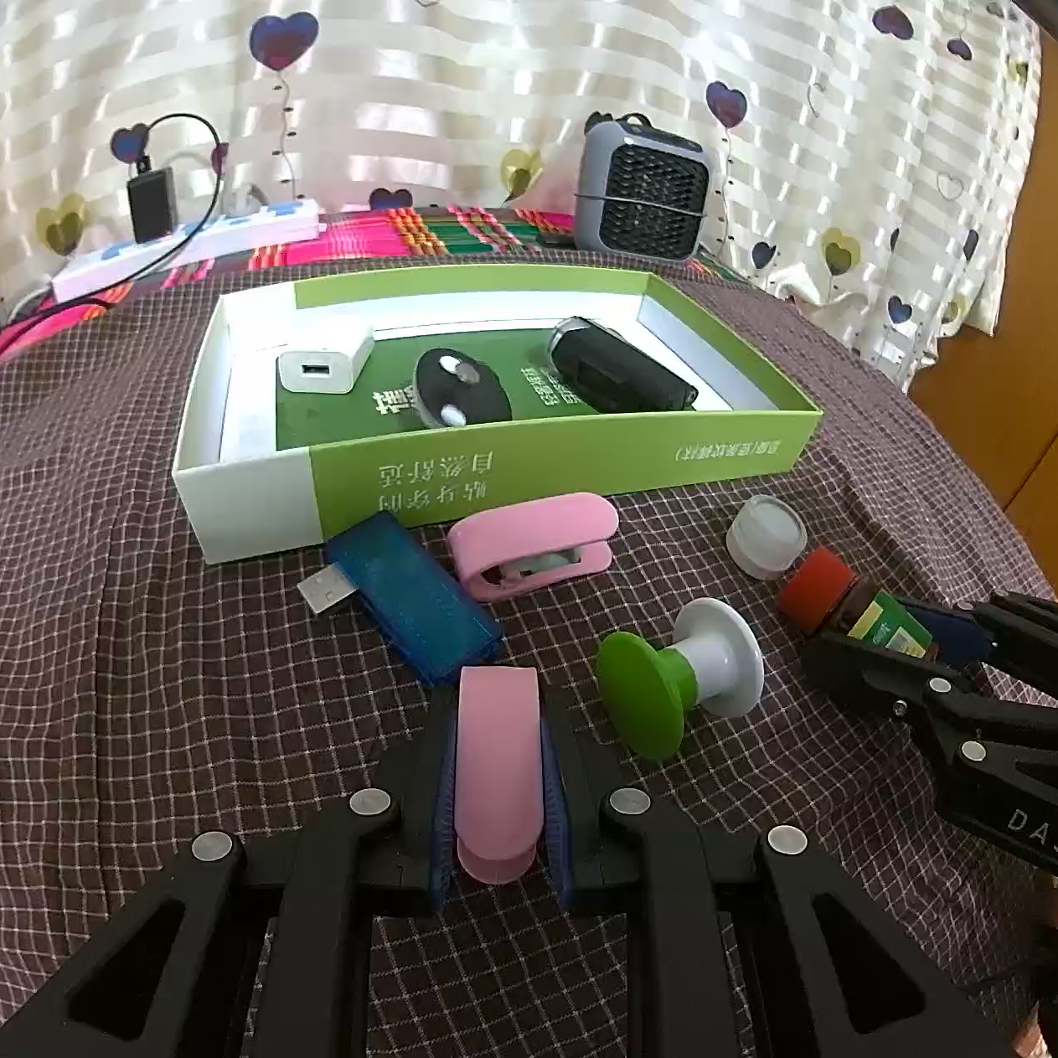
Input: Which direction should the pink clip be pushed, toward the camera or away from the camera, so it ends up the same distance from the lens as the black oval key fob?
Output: away from the camera
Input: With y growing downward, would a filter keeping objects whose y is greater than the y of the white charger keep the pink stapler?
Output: yes
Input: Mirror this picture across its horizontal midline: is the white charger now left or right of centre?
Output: left
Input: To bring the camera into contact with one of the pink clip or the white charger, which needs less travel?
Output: the pink clip
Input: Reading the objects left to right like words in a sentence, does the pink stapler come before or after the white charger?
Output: after
